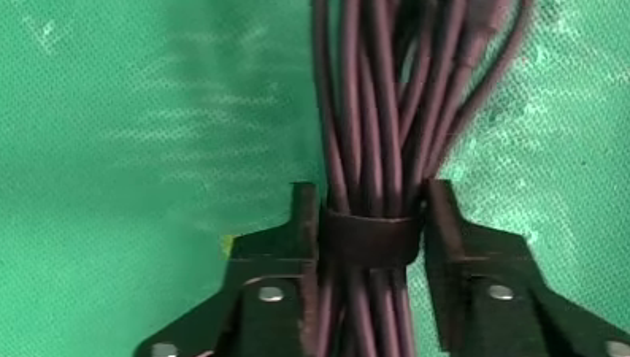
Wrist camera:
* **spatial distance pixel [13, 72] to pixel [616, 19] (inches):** 5.9
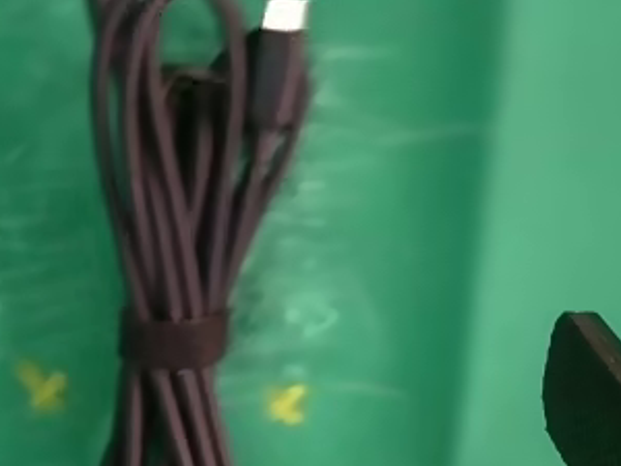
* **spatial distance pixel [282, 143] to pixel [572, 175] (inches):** 2.8
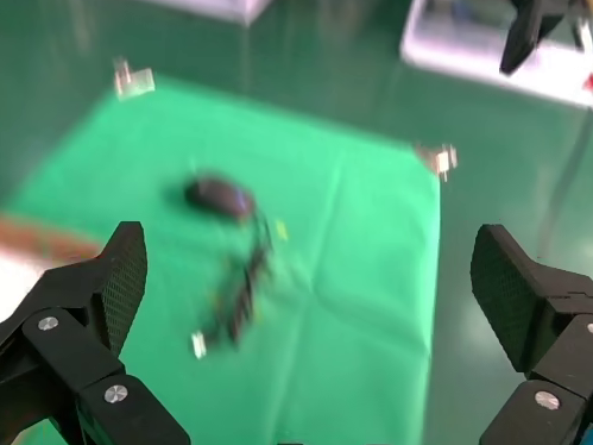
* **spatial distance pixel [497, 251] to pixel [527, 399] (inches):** 2.4
